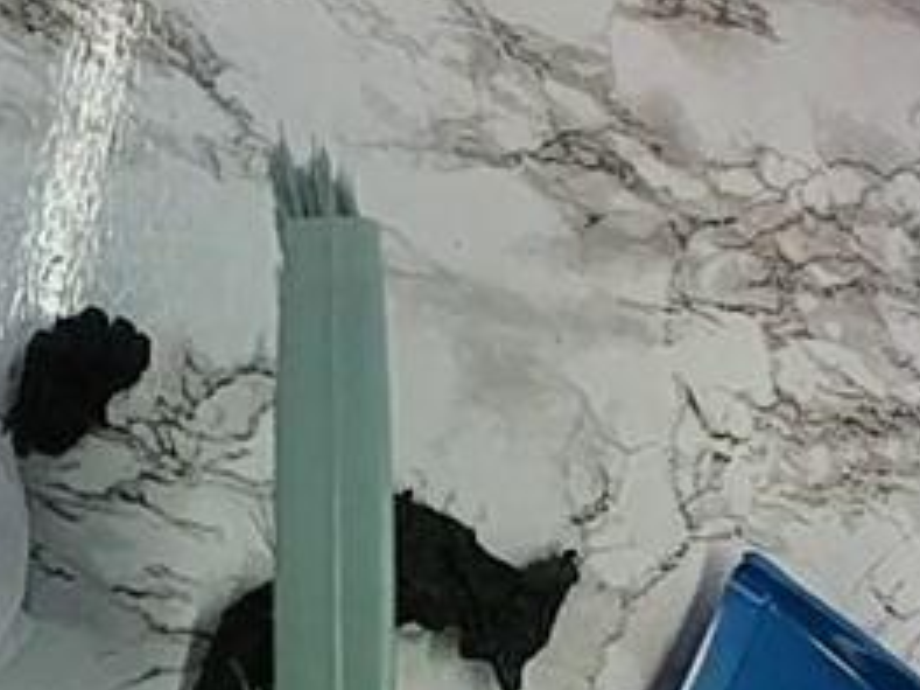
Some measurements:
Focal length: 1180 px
Input: Measuring horizontal pixel position from the image's left edge, is the pale green brush at (x=330, y=387) nearer to that edge than the small black scrap at (x=89, y=359)?
Output: no
Input: From the camera's view, which side of the pale green brush at (x=330, y=387) faces away from the small black scrap at (x=89, y=359), right or left, so a sideways reach there won't hit the small black scrap at (x=89, y=359)?
Output: right
